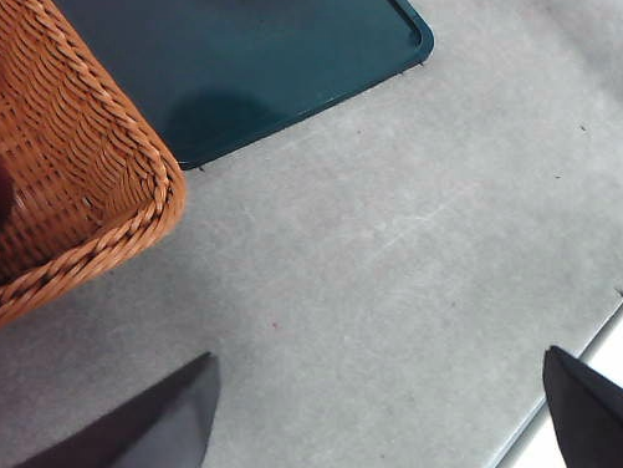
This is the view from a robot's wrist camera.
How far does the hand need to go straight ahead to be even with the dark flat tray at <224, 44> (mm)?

317 mm from the fingertips.

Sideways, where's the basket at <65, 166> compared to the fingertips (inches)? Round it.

Best guess: 7 in to the left.

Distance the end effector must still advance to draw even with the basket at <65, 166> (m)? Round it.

Something like 0.20 m.

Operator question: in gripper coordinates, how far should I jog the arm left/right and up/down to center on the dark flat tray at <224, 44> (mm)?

Move the gripper 114 mm to the left and 54 mm up.

